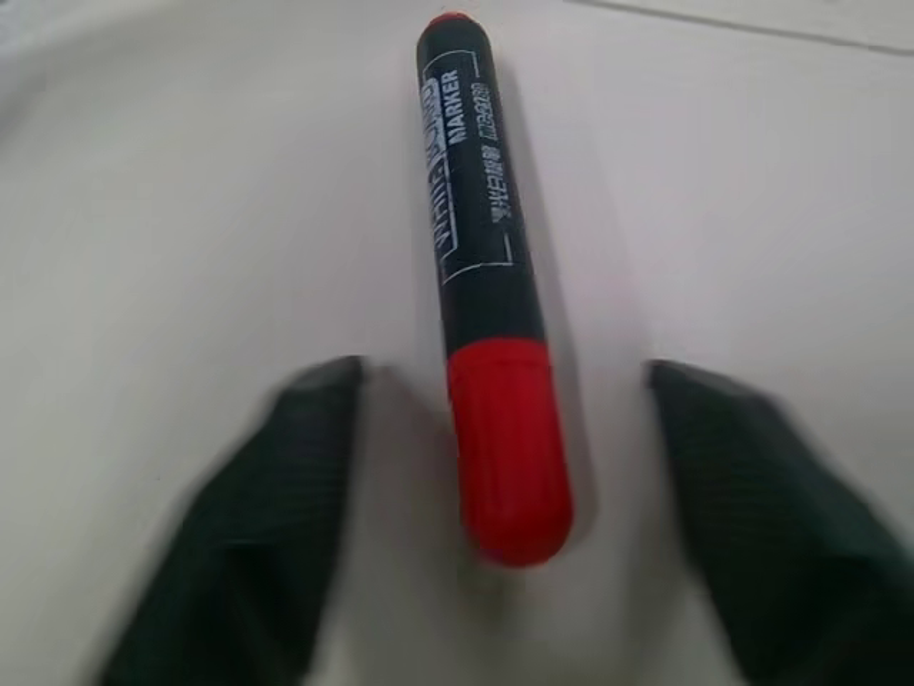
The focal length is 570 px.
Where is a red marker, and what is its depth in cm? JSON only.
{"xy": [516, 493], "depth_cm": 7.8}
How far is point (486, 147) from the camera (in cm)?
11.1
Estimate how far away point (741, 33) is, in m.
0.154
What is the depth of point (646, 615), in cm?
8.1
